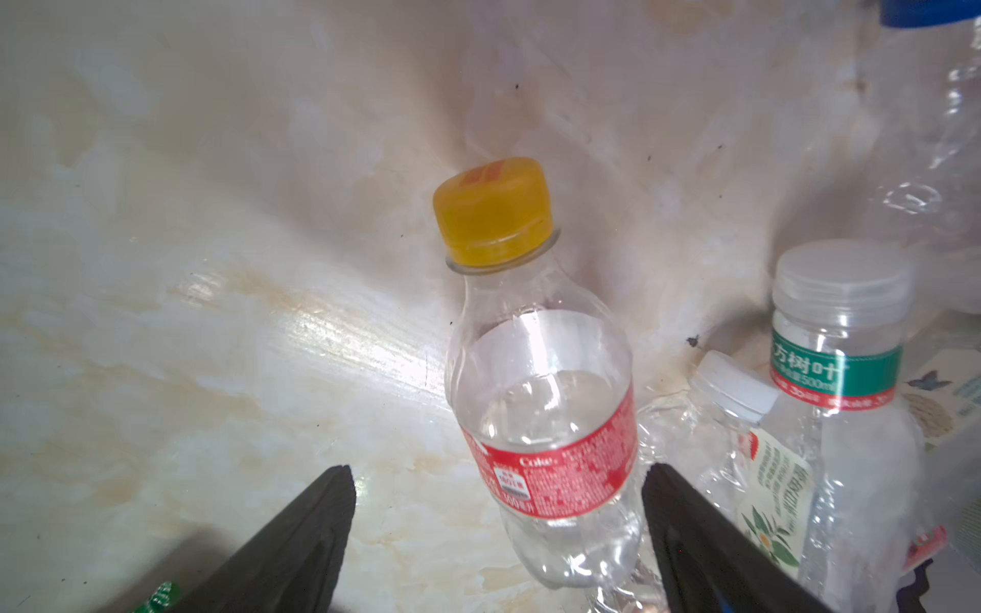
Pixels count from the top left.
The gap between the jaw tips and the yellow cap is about 6.4 centimetres.
